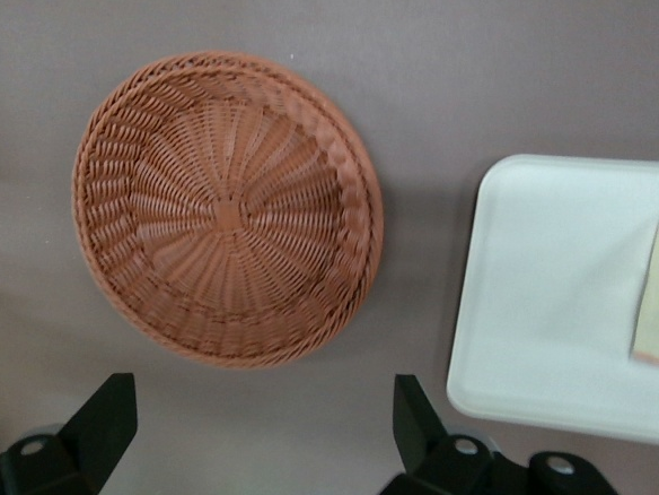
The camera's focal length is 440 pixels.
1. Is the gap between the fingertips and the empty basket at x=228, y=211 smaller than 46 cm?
yes
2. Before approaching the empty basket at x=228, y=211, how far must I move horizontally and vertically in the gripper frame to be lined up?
5.7 cm to the left, 3.3 cm up
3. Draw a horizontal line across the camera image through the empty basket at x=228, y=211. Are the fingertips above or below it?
below
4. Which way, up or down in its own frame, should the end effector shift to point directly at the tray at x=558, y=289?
down
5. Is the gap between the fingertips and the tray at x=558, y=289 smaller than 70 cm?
yes
